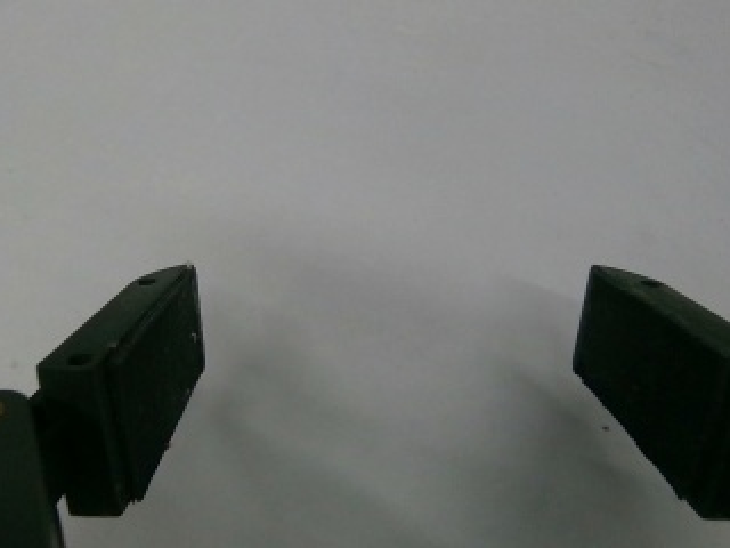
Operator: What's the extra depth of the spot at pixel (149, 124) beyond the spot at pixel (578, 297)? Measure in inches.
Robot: 1.0
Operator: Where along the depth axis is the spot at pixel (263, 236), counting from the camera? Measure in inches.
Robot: 5.5
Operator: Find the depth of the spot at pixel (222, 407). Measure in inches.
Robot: 4.5
